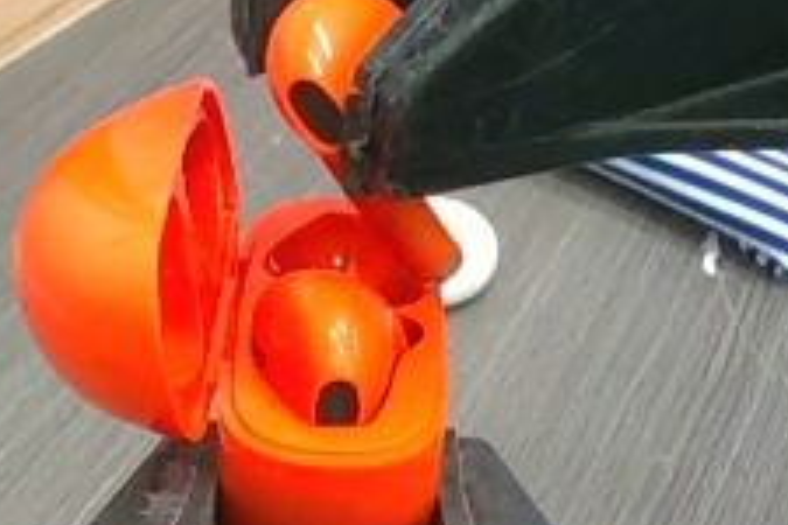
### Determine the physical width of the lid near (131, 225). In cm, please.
2.0 cm

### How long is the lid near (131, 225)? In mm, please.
29 mm

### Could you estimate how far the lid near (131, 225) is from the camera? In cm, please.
11.4 cm

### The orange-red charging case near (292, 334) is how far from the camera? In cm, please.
12.0 cm

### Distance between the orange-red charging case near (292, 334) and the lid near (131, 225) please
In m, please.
0.017 m

